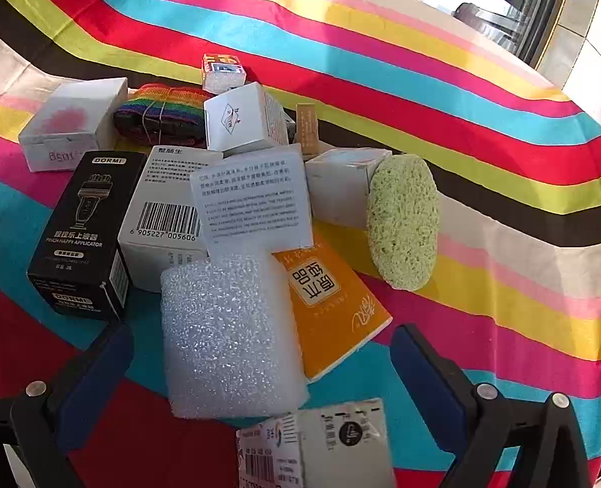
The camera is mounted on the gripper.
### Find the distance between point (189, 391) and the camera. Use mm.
Roughly 89 mm.

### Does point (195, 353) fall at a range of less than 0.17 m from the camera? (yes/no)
Yes.

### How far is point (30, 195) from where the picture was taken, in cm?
Roughly 13.9 cm.

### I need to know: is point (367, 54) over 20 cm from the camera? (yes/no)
Yes.

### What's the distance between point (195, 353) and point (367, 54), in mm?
Roughly 395 mm.

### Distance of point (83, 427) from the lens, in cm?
Roughly 5.7 cm.

